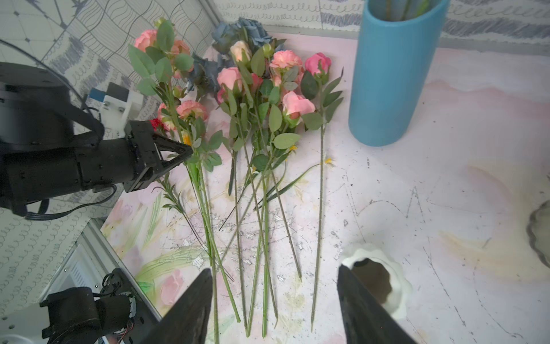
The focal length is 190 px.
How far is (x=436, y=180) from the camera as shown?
305mm

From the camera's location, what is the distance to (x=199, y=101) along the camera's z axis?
1.868 ft

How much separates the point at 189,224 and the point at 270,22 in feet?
1.892

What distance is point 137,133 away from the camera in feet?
0.836

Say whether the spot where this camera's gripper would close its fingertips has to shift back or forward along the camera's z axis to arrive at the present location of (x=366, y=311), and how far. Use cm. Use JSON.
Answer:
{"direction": "back", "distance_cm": 2.7}

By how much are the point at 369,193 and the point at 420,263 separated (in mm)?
114

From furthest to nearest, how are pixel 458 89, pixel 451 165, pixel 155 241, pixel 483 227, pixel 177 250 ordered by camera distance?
pixel 155 241
pixel 177 250
pixel 458 89
pixel 451 165
pixel 483 227

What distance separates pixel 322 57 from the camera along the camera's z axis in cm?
39.7

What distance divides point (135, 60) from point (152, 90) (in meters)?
0.048

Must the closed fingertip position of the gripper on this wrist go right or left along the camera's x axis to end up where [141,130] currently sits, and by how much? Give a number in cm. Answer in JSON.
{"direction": "left", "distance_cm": 17.7}

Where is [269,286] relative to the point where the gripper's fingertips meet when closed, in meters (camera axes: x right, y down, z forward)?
(-0.005, 0.142, 0.242)

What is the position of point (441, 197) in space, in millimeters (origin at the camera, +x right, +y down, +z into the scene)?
(262, 43, 296)

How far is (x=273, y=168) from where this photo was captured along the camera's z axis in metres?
0.407

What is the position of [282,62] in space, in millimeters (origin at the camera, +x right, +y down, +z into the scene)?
(22, -202, 393)

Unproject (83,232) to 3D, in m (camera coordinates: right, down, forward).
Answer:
(-0.565, 0.180, 0.574)

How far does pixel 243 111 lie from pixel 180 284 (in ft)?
1.188

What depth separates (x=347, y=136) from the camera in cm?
38.0

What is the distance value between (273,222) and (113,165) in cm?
26.5

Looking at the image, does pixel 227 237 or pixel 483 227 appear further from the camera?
pixel 227 237

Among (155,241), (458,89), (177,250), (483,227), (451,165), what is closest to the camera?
(483,227)

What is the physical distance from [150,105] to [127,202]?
0.283 metres

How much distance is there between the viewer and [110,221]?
0.550 meters

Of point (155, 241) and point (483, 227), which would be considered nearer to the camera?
point (483, 227)

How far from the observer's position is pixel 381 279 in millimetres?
162

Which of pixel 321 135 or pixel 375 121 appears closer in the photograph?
pixel 375 121

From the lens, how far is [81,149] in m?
0.219

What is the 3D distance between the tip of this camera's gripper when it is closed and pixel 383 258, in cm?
10.6
